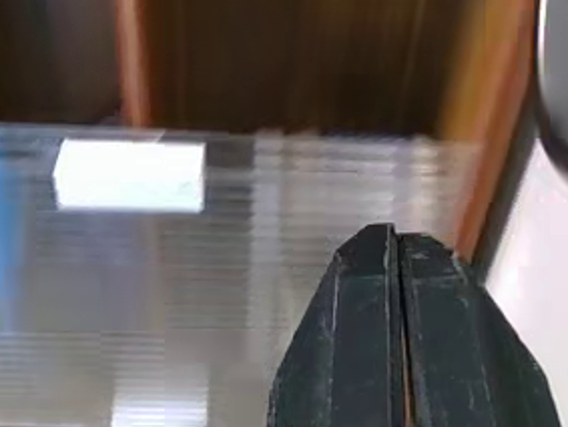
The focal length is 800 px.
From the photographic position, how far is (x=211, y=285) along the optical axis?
0.43 meters

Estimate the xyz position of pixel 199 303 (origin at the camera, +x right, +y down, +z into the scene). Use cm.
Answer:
(-4.7, 5.0, 44.1)

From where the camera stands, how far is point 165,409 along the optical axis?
502mm

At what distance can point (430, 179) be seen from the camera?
0.39 metres

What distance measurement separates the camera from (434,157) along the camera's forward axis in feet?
1.26

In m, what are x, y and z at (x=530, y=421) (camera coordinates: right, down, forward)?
(0.023, 0.020, 0.075)

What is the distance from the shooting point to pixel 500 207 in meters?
0.39

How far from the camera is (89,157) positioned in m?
0.36

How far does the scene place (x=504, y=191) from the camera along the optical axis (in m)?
0.38

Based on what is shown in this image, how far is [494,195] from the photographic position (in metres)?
0.39

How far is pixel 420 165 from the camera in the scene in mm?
384

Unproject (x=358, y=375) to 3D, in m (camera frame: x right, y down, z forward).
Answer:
(0.007, 0.016, 0.079)
